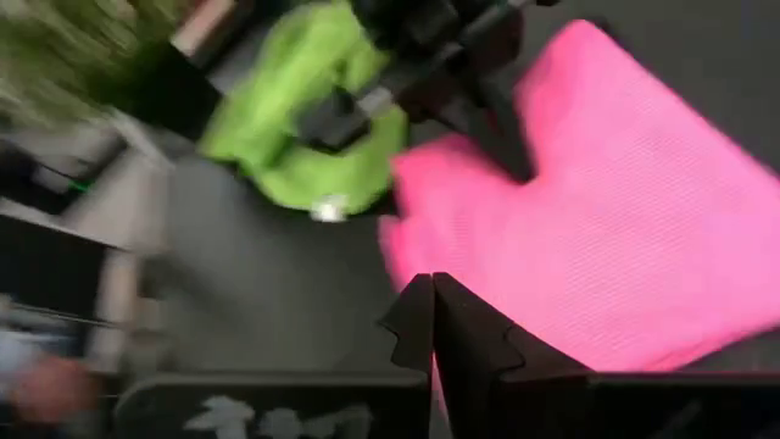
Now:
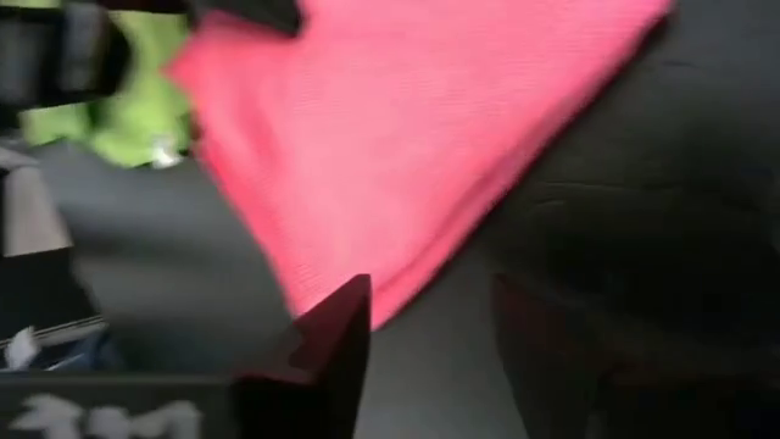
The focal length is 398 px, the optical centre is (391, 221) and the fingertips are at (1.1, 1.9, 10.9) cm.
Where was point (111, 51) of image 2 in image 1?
[361, 130]
